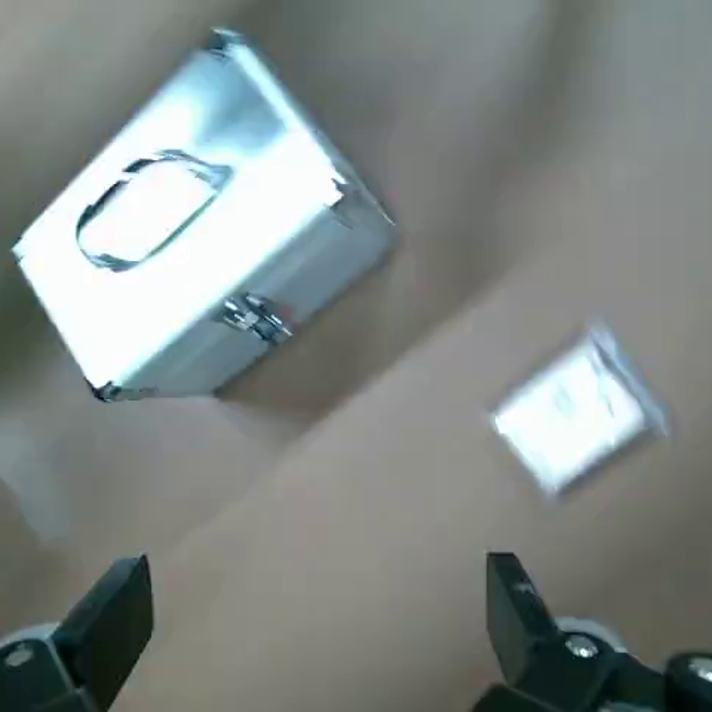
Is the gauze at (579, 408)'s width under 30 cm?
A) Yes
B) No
A) Yes
